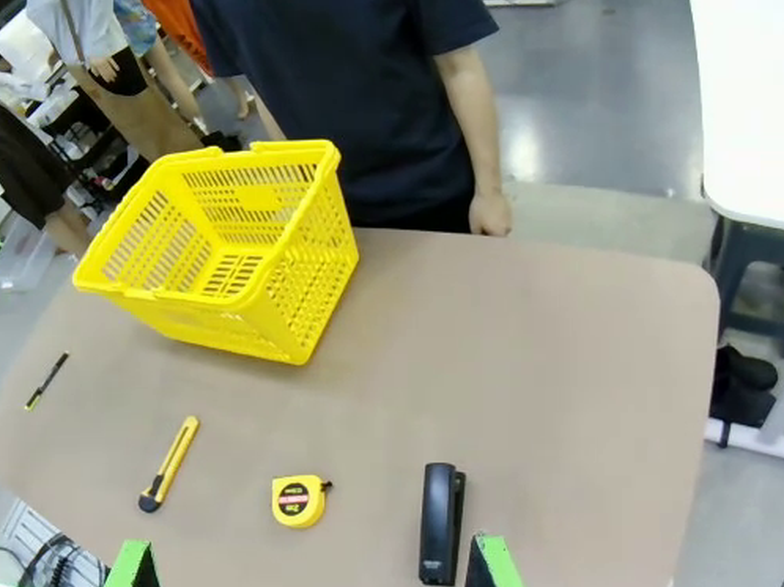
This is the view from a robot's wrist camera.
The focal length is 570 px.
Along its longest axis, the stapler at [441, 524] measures 11.8 cm.
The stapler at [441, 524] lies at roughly 51.4 cm from the camera.
